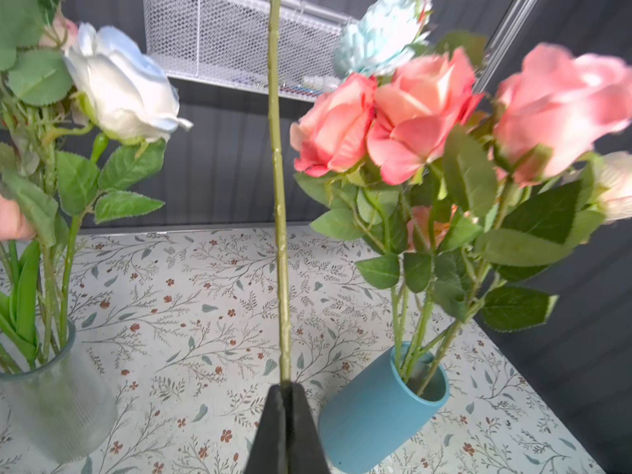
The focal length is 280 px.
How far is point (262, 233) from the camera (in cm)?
75.1
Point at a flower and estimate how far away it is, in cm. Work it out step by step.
Location: (132, 104)
Edge pixels: (93, 120), (151, 59)
Size in pixels = √((151 − 93)² + (120 − 59)²) = 84 px
Actual size ≈ 5.7 cm
Distance = focal length × actual size / size in pixels = 280 × 5.7 / 84 = 19.0 cm
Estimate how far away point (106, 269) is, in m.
0.56
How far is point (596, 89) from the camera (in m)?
0.13
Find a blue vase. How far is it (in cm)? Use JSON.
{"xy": [376, 412], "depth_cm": 32.6}
